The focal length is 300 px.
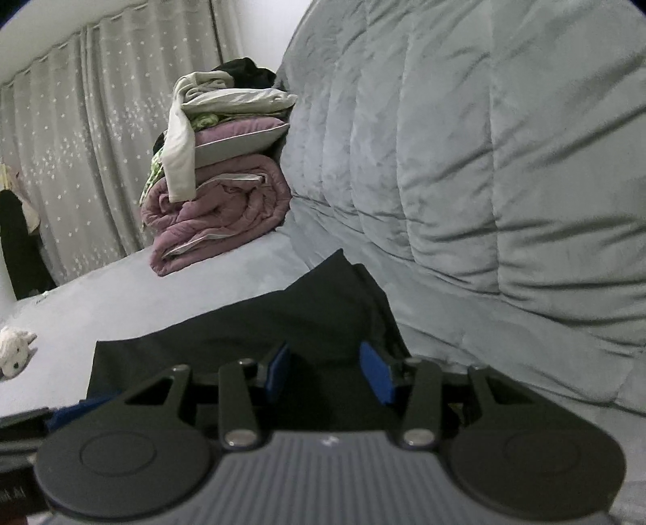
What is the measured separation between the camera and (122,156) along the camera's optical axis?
6.450 feet

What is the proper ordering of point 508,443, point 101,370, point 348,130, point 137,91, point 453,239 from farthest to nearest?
point 137,91 → point 348,130 → point 453,239 → point 101,370 → point 508,443

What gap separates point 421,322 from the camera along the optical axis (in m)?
0.292

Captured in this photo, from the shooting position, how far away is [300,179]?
0.760 metres

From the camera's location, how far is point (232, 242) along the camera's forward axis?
37.29 inches

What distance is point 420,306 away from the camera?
30.7 centimetres

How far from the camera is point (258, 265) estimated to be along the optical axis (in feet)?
2.372

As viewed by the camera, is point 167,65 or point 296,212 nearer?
point 296,212

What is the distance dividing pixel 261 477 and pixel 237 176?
980 millimetres

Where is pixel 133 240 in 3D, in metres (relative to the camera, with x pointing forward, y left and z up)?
(2.229, 1.724, 0.322)

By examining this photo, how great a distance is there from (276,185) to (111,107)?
222.5 cm

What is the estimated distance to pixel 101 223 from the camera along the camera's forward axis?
2.090 metres

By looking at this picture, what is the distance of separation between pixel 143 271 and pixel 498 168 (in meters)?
1.173

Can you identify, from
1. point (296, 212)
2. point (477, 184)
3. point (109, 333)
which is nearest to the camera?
point (477, 184)

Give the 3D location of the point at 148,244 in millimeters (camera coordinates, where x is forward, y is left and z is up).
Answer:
(2283, 1585, 285)

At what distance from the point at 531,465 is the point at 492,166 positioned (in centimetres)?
21.2

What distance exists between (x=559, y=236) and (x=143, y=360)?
0.923 feet

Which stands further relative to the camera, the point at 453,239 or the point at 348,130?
the point at 348,130

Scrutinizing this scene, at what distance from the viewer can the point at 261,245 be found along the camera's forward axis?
34.64 inches

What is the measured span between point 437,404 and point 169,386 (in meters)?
0.074

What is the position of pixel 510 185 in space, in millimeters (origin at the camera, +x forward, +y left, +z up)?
(180, -130, 66)

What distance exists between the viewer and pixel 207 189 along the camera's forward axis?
88.1cm

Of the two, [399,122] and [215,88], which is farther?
[215,88]
